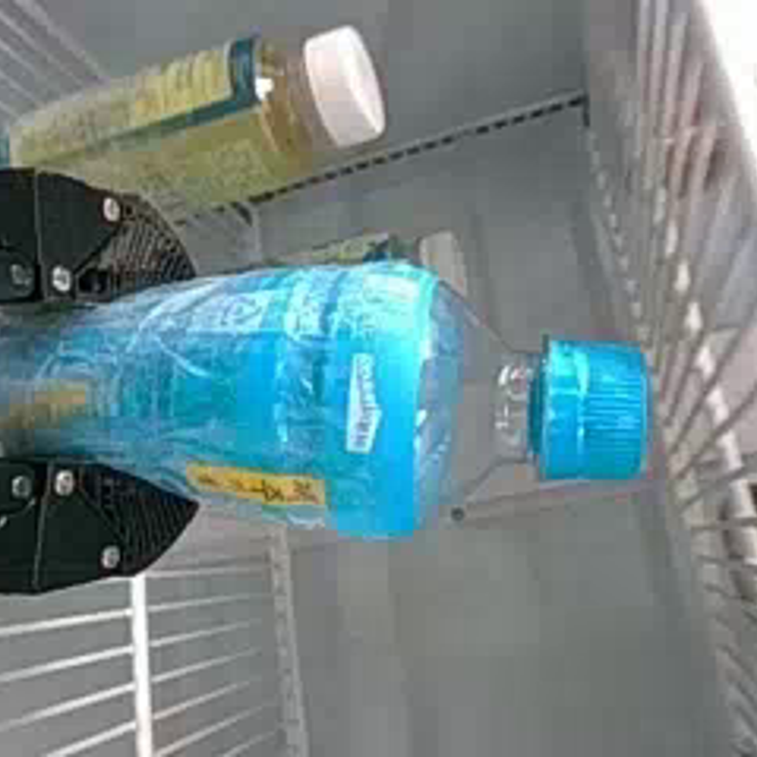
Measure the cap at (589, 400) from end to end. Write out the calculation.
Real size ~ 2.9 cm
Opposite edges: (589, 342), (589, 477)
Size in the image = 477 - 342 = 135 px
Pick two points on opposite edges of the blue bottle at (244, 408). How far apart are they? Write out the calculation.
Real size ~ 5.2 cm
Opposite edges: (237, 274), (250, 514)
Size in the image = sqrt((250 - 237)**2 + (514 - 274)**2) = 240 px
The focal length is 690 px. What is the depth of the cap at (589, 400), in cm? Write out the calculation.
Depth = focal length * real size / size in the image = 690 * 2.9 / 135 = 14.8 cm
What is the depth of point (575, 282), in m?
0.51
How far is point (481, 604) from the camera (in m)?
0.48
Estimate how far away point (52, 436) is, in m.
0.15
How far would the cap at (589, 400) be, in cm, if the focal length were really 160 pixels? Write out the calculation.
Depth = focal length * real size / size in the image = 160 * 2.9 / 135 = 3.4 cm
